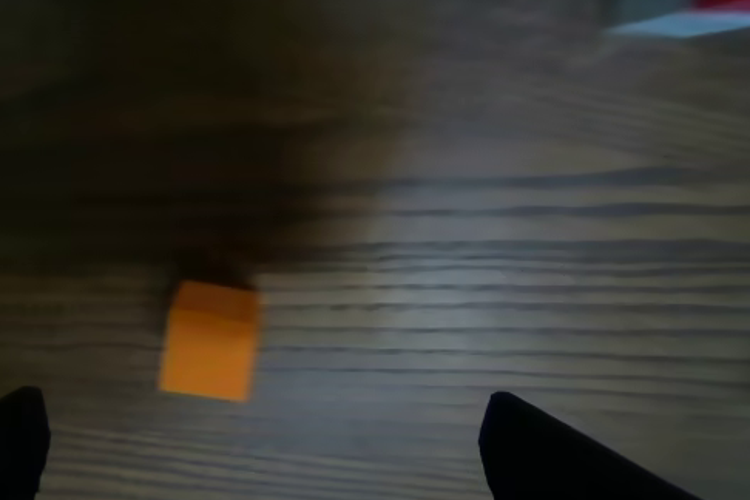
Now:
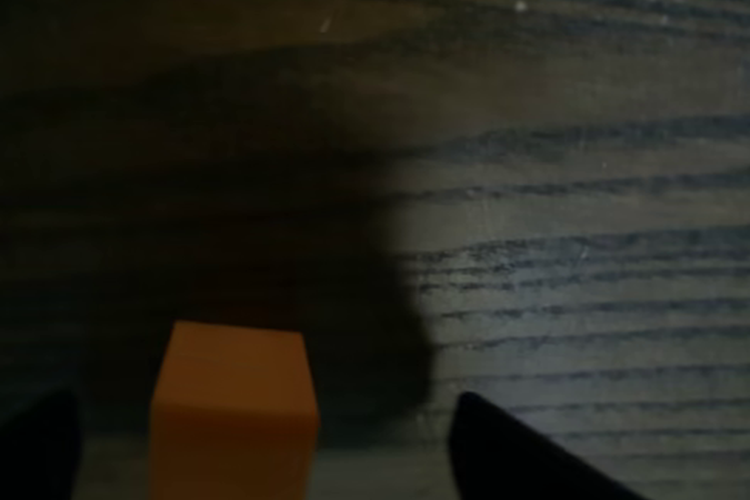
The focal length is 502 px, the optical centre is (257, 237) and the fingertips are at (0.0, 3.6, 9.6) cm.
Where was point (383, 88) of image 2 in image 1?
[307, 148]
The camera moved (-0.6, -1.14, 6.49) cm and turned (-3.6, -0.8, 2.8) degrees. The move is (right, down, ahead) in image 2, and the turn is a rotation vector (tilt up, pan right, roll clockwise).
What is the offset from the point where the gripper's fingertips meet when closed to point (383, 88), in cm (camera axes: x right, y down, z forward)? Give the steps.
In image 1: (307, 148)
Lens distortion: small
With the camera's turn undone = (307, 148) rotated by (3.6, 0.8, -2.8) degrees = (310, 112)
Shift in x = 310 - 383 = -73 px
Pixels from centre = 310 - 257 = 53 px
Depth = (focal length * move right - pixels from centre * move ahead) / shift = (502 * (-0.6) - 53 * 6.49) / (-73) = (-301.2 - 343.97) / (-73) = -645.17 / (-73) = 8.8 cm
Right of the camera = (x - centre x) * depth / focal length = (383 - 257) * 8.8 / 502 = 2.2 cm
Down from the camera = (y - centre y) * depth / focal length = (88 - 237) * 8.8 / 502 = -2.6 cm
From the fingertips = (right, down, depth) - fingertips = (2.2, -2.6, 8.8) - (0.0, 3.6, 9.6) = (2.2, -6.2, -0.8) cm
Between the fingers? no
